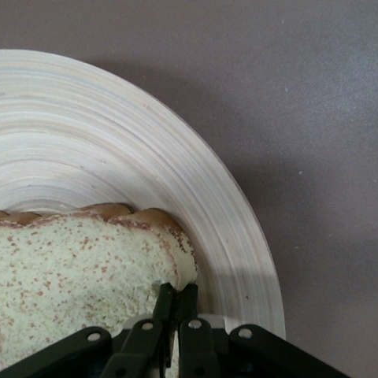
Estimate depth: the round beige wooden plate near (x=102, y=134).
Roughly 159mm.
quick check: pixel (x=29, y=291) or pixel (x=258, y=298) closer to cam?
Pixel (x=258, y=298) is the nearer one.
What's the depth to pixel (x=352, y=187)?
It's about 163mm away.
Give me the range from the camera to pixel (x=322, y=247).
Its depth is about 171mm.
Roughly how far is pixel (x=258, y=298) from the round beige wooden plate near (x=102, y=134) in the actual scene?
Looks like 113mm.
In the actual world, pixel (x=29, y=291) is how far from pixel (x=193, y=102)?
Best guess: 140mm.
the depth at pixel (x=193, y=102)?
About 179mm from the camera.
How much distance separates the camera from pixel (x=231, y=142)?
The camera is 176mm from pixel (x=231, y=142).
